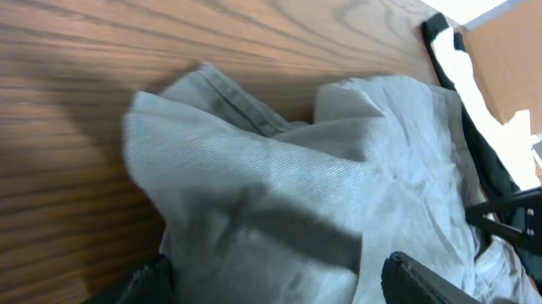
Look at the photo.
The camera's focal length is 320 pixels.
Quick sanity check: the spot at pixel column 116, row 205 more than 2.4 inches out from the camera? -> yes
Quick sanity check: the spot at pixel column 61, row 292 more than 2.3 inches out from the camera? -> yes
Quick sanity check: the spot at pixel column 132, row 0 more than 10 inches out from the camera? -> no
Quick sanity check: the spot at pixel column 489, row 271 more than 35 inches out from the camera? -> no
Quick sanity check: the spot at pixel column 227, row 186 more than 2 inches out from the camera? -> yes
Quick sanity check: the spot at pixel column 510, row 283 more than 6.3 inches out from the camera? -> yes
